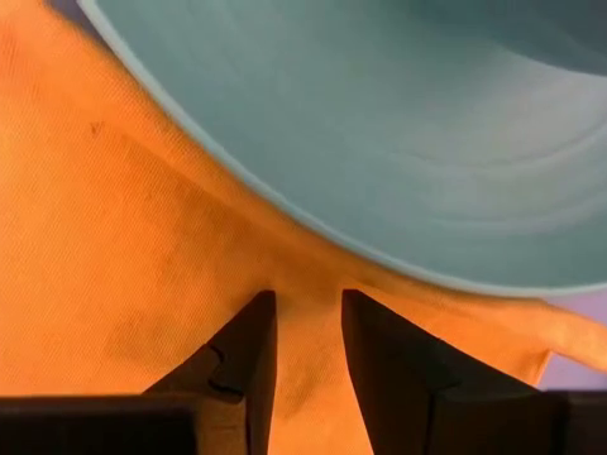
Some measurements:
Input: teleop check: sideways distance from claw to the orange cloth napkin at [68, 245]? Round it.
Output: It comes to 5 centimeters to the left.
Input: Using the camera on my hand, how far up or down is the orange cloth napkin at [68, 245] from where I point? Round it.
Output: Looks like 2 centimeters up.
